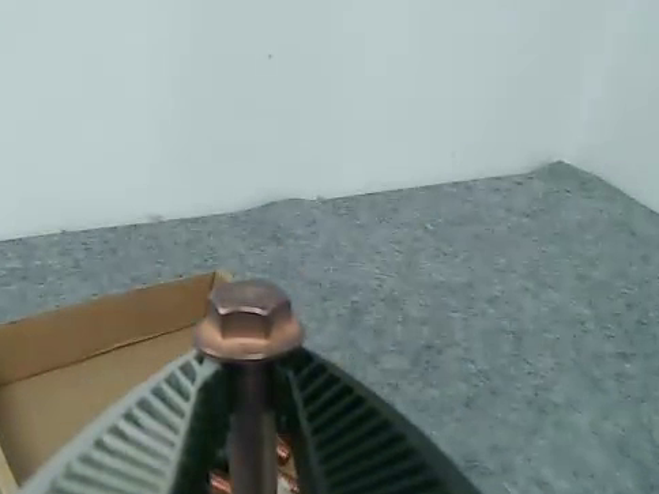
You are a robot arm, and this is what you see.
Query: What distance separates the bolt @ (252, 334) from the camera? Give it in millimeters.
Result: 112 millimeters from the camera.
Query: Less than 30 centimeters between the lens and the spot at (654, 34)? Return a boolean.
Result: false
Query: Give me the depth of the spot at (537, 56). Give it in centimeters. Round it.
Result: Close to 63 centimeters.
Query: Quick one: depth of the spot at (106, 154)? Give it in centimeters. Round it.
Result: Estimated at 47 centimeters.
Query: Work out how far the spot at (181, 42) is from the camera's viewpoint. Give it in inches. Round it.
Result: Estimated at 17 inches.
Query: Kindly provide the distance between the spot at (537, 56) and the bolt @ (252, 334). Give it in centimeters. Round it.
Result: I'd say 60 centimeters.
